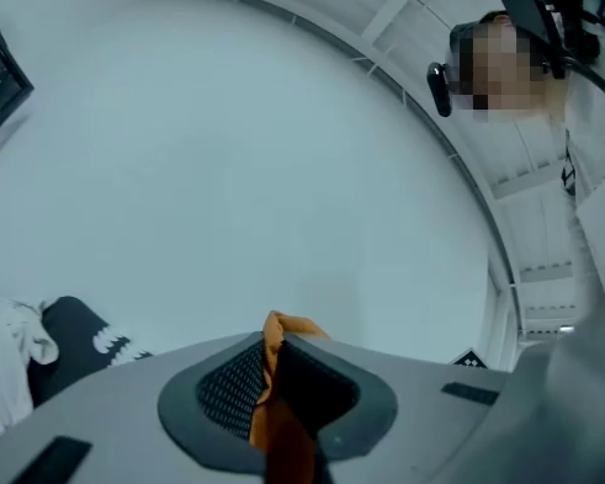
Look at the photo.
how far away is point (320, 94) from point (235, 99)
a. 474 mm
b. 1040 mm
a
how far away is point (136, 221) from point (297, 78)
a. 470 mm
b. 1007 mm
b
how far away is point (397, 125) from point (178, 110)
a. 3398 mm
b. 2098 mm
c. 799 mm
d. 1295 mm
d
